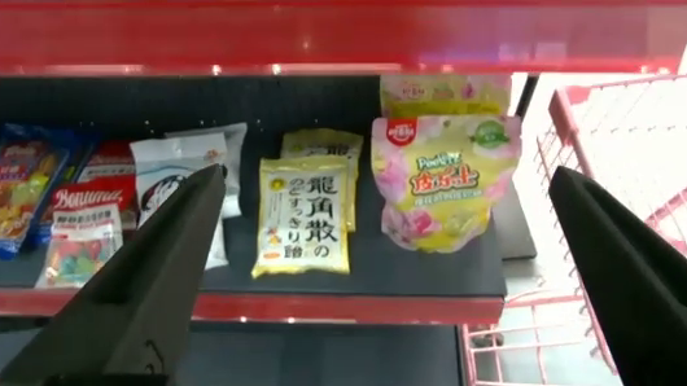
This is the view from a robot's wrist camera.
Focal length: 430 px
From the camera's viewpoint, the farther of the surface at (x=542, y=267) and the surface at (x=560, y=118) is the surface at (x=542, y=267).
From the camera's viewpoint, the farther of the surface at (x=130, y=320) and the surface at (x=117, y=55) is the surface at (x=117, y=55).
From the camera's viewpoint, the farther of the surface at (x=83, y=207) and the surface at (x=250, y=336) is the surface at (x=250, y=336).
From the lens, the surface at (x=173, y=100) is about 0.68 m away.
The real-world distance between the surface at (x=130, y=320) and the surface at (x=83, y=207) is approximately 0.64 m.
